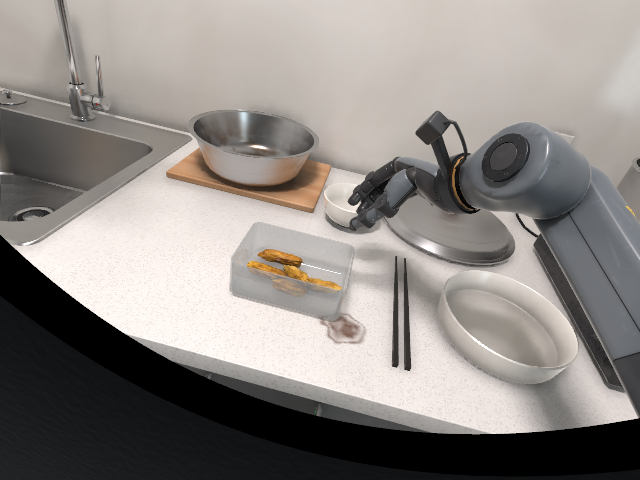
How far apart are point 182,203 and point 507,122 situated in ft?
2.315

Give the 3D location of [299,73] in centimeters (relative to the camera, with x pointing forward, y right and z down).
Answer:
(82.6, -4.6, -37.7)

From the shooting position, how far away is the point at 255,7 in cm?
77.1

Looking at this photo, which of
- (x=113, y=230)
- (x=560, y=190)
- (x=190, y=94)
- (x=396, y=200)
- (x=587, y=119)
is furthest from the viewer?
(x=190, y=94)

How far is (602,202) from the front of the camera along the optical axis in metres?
0.310

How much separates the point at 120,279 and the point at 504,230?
0.708 meters

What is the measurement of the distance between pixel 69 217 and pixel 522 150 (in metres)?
0.632

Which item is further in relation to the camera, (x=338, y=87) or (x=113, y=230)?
(x=338, y=87)

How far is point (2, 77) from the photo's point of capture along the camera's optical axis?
3.164 feet

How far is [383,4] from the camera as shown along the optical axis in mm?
728

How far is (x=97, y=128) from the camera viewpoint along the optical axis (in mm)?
872

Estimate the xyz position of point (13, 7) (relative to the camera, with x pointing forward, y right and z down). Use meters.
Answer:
(0.861, -0.723, -0.548)

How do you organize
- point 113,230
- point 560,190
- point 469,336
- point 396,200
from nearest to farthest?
1. point 560,190
2. point 396,200
3. point 469,336
4. point 113,230

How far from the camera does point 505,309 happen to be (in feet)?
1.911

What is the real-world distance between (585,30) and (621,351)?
0.697 meters

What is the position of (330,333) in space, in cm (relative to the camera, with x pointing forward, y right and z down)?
(48.5, 1.4, 12.4)

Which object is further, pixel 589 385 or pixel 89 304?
pixel 589 385

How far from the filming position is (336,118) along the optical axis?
866 millimetres

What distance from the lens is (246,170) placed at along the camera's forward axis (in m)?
0.689

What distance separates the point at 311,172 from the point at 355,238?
0.243 m

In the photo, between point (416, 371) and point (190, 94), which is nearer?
point (416, 371)

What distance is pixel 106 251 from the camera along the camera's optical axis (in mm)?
538

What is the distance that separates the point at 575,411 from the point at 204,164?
75.8cm
